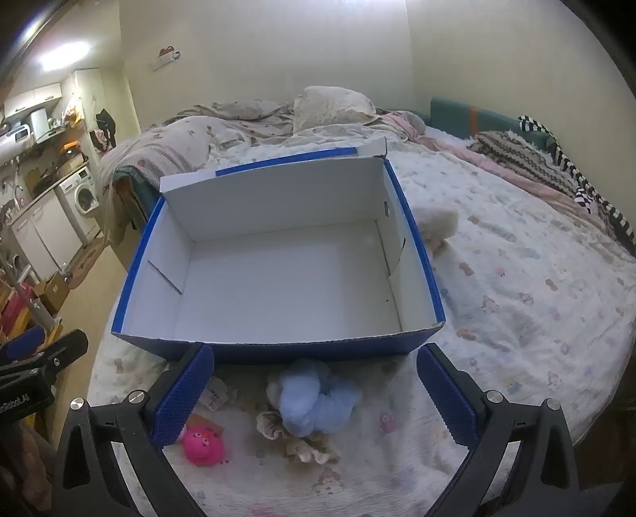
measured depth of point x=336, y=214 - 374 mm.
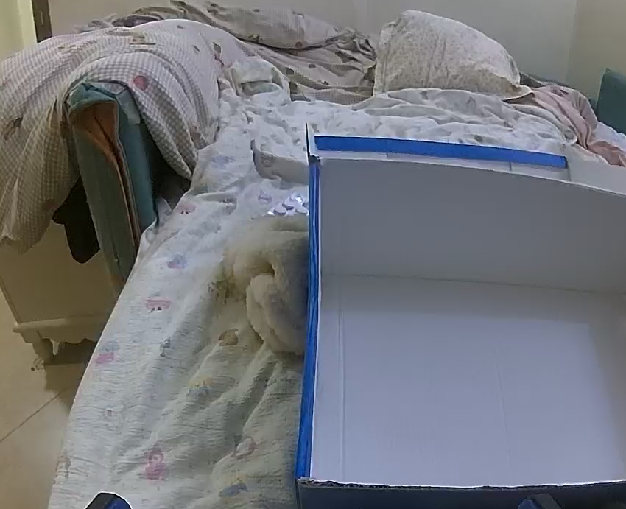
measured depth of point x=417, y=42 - 1170 mm.
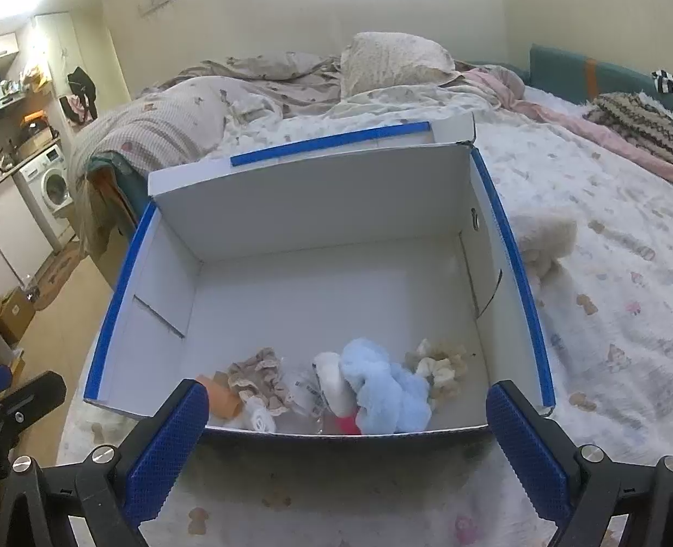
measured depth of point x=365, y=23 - 1308 mm.
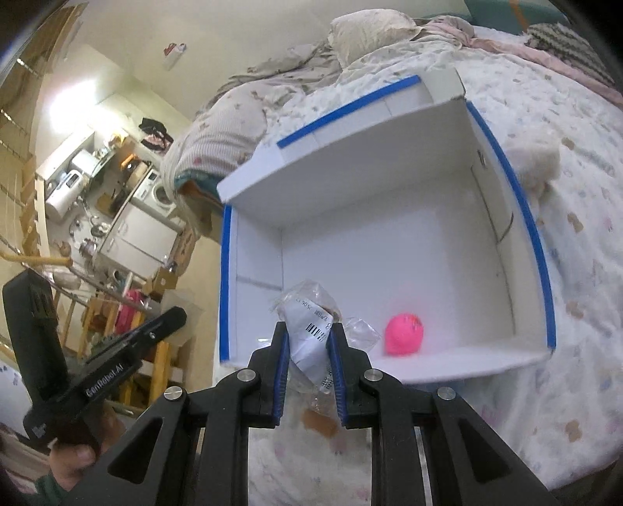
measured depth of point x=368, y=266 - 309 mm.
